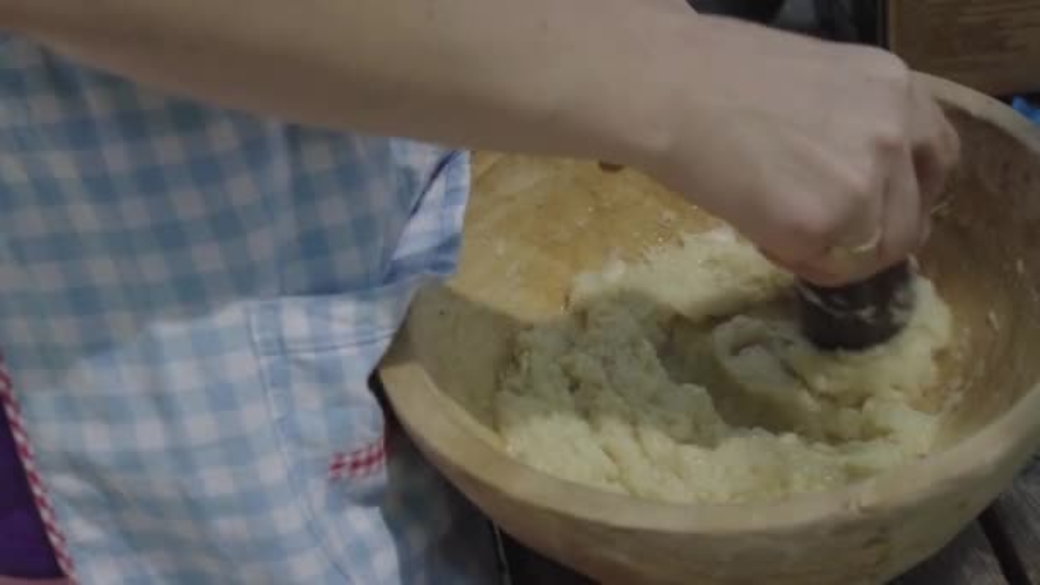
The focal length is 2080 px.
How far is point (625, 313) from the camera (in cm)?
89.3
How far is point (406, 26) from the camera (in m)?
0.671
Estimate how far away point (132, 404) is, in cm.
76.1
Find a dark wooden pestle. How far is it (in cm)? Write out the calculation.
Location: (857, 310)
Edge pixels: (801, 324), (912, 295)
Apparent span = √((912 − 801)² + (324 − 295)²) = 115 px
Physical span ≈ 4.8 cm
Depth = focal length × physical span / apparent span = 2080 × 4.8 / 115 = 86.8 cm
